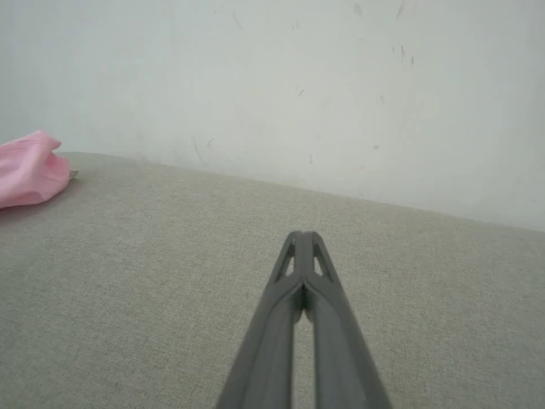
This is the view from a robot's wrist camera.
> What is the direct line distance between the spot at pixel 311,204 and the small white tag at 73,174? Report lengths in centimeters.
37.2
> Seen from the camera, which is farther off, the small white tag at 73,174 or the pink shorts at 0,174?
small white tag
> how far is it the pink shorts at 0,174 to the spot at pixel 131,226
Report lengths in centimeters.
17.9
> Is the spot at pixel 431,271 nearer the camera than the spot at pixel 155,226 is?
Yes.
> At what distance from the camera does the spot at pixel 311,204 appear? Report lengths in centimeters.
40.5
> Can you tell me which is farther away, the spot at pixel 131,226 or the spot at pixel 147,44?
spot at pixel 147,44
